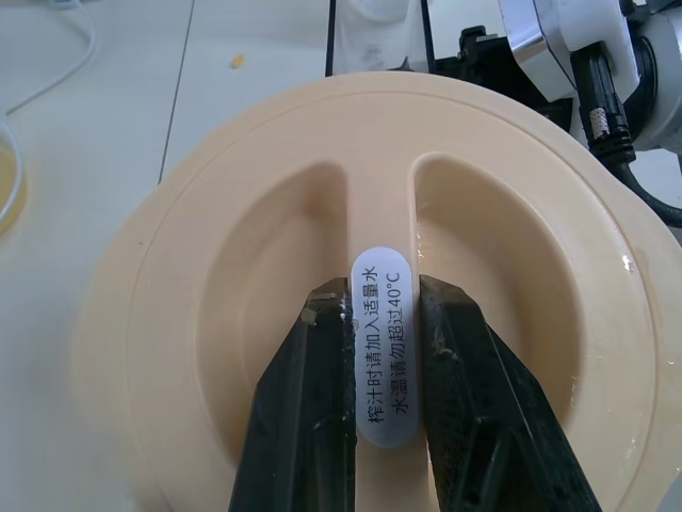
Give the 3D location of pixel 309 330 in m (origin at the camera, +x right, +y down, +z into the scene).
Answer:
(-0.005, 0.013, 0.074)

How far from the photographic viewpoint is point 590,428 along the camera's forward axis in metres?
0.087

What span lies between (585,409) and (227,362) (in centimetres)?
8.1

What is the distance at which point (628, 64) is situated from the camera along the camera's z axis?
12.8 cm

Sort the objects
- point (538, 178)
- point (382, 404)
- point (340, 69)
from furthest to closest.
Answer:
point (340, 69)
point (538, 178)
point (382, 404)

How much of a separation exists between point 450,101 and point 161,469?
11.2 cm

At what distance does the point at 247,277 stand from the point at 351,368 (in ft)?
0.176

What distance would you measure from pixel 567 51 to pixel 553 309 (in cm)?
8.3

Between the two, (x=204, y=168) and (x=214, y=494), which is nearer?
(x=214, y=494)

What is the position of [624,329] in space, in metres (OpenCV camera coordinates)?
(0.064, 0.016, 0.093)

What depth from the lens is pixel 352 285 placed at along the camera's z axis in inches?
3.66

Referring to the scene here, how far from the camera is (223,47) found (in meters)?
0.335

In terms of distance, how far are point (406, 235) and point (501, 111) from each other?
46 mm

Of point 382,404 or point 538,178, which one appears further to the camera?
point 538,178

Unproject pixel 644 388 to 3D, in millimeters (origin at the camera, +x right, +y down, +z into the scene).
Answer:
(66, 29, 89)

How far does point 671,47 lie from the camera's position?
0.477 feet

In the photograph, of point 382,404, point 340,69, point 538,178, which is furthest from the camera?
point 340,69

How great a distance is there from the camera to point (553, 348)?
0.319 feet

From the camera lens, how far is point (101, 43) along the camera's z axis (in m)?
0.338

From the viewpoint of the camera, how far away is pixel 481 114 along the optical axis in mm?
111

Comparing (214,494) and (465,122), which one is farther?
(465,122)

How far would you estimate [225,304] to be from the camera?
4.17 inches

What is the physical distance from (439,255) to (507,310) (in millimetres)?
23
